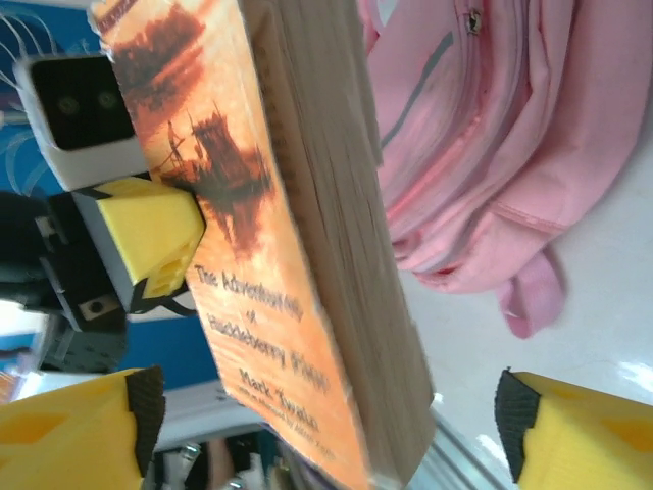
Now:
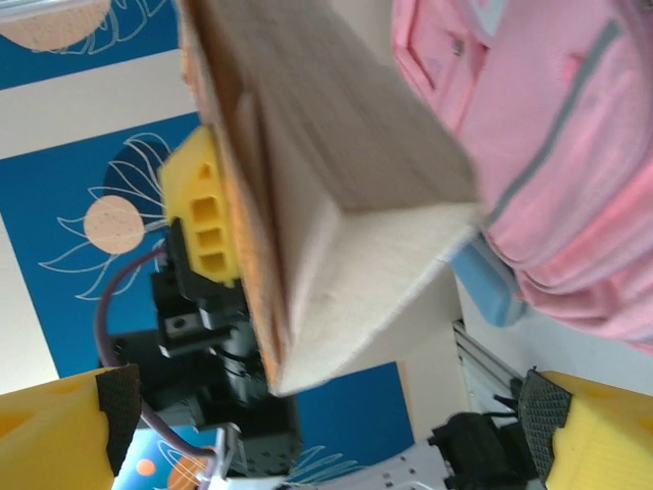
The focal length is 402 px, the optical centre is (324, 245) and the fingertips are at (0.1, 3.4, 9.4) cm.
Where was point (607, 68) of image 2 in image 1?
[442, 65]
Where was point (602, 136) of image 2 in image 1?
[431, 114]
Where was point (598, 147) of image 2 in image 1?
[427, 122]
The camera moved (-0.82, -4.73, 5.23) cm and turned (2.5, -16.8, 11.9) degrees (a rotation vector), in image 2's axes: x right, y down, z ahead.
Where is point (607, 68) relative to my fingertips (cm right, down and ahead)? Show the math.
In image 1: (442, 65)
Lens distortion: small
Without the rotation = (442, 65) rotated by (-2.5, 16.8, -11.9) degrees = (536, 29)
Parallax in x = 536 - 607 = -71 px
Pixels from centre = 536 - 324 = 212 px
Depth = (focal length * move right - pixels from centre * move ahead) / parallax = (402 * (-0.82) - 212 * 5.23) / (-71) = (-329.64 - 1108.76) / (-71) = -1438.4 / (-71) = 20.3 cm
Right of the camera: about 14.5 cm
Down from the camera: about -9.0 cm
From the fingertips = (right, down, depth) - fingertips = (14.5, -9.0, 20.3) - (0.1, 3.4, 9.4) = (14.4, -12.4, 10.9) cm
Between the fingers? no
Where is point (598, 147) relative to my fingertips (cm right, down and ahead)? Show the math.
In image 1: (427, 122)
Lens distortion: small
Without the rotation = (427, 122) rotated by (-2.5, 16.8, -11.9) degrees = (533, 94)
Parallax in x = 533 - 598 = -65 px
Pixels from centre = 533 - 324 = 209 px
Depth = (focal length * move right - pixels from centre * move ahead) / parallax = (402 * (-0.82) - 209 * 5.23) / (-65) = (-329.64 - 1093.07) / (-65) = -1422.71 / (-65) = 21.9 cm
Right of the camera: about 15.1 cm
Down from the camera: about -5.4 cm
From the fingertips = (right, down, depth) - fingertips = (15.1, -5.4, 21.9) - (0.1, 3.4, 9.4) = (15.0, -8.8, 12.5) cm
Between the fingers? no
